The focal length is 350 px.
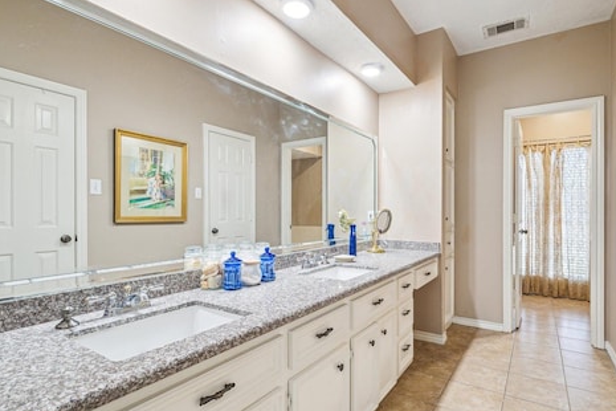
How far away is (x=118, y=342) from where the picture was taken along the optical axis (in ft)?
3.69

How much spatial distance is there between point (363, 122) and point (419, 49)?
847 millimetres

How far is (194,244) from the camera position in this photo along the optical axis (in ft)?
5.30

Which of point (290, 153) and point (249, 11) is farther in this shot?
point (290, 153)

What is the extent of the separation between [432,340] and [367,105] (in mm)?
2158

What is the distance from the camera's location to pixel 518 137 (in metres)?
3.35

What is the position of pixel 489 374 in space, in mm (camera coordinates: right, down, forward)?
(1306, 1211, 2329)

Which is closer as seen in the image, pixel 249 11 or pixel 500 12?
pixel 249 11

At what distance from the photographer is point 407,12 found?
2786 mm

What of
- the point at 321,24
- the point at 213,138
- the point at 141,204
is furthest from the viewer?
the point at 321,24

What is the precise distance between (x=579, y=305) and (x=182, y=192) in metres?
4.59

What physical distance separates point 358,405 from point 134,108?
5.48 ft

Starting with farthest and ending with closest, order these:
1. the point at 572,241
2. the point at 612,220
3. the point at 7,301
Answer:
1. the point at 572,241
2. the point at 612,220
3. the point at 7,301

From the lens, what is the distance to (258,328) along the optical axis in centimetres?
105

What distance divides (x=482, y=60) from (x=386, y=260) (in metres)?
2.35

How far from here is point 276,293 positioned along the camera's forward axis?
1454mm

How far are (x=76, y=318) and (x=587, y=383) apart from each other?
2.93 m

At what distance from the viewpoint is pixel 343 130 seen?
2.78 m

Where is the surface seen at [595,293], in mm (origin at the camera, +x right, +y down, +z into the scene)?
(2474, 757, 2743)

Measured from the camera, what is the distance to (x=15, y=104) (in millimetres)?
1108

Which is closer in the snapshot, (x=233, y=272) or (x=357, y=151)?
(x=233, y=272)

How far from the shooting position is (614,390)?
204 centimetres

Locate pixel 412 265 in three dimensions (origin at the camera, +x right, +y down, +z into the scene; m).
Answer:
(0.71, 0.41, 2.26)
